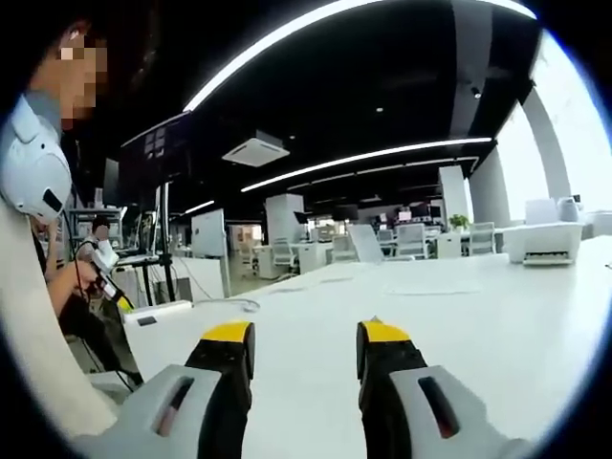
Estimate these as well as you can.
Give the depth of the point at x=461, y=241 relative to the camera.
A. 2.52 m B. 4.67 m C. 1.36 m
A.

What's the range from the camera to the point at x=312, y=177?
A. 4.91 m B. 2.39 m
A.

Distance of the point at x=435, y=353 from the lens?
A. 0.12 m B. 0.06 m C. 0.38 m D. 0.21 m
D.

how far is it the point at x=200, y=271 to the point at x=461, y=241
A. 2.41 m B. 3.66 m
B.

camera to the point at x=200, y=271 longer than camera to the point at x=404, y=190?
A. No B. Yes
A.

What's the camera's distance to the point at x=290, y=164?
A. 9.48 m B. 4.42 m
B.

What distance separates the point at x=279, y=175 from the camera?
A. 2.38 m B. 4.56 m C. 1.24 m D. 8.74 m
B.

